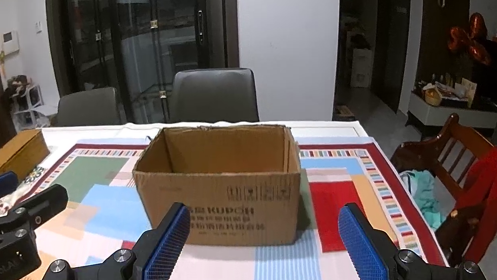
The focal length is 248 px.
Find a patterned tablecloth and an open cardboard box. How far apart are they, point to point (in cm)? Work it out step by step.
Patterned tablecloth: pixel (292, 275), depth ≈ 32.8 cm
Open cardboard box: pixel (220, 203), depth ≈ 32.2 cm
Gap in the image plane ≈ 15.5 cm
Depth gap = 32.8 − 32.2 = 0.6 cm
Total distance = √(gap in the image plane² + depth gap²) = √(15.5² + 0.6²) = 15.5 cm
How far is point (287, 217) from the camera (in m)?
0.34
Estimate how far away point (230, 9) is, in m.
1.29
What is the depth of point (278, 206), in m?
0.33
